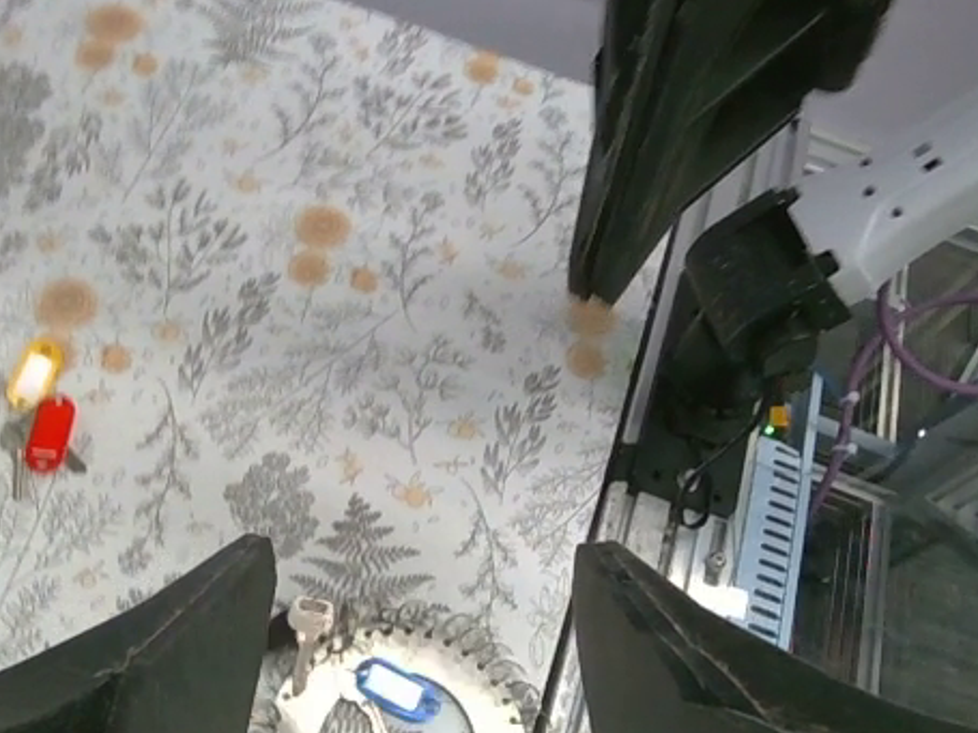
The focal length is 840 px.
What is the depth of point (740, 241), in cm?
46.2
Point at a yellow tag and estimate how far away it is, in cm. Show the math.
Pixel: (39, 366)
Edges: (17, 410), (54, 342)
Size in pixels = sqrt((54 - 17)^2 + (410 - 342)^2) = 77 px
Actual size: about 4.9 cm
Depth = focal length * actual size / size in pixels = 840 * 4.9 / 77 = 53.5 cm
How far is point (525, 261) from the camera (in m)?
0.615
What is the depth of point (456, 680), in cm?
46.6
